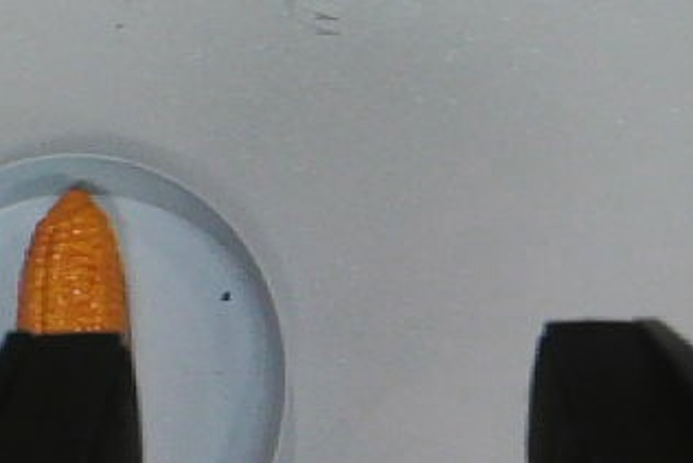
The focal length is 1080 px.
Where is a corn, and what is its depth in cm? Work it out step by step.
Pixel: (75, 281)
Opposite edges: (28, 260), (120, 262)
Size in the image = √((120 - 28)² + (262 - 260)²) = 92 px
Actual size ≈ 3.5 cm
Depth = focal length × actual size / size in the image = 1080 × 3.5 / 92 = 41.1 cm
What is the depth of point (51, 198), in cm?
45.5
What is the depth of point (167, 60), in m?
0.469
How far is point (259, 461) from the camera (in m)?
0.422
